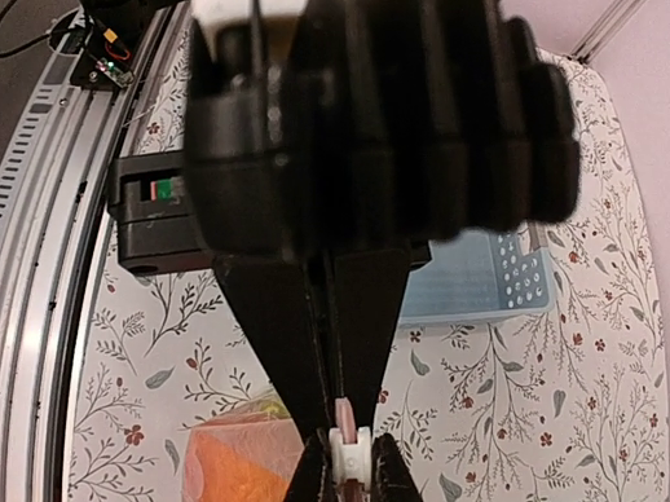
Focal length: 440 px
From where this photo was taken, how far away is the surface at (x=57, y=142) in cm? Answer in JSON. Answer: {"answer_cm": 41.0}
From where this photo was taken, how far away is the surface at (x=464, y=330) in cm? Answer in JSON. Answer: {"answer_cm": 43.9}
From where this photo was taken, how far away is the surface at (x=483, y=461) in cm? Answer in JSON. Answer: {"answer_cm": 39.4}
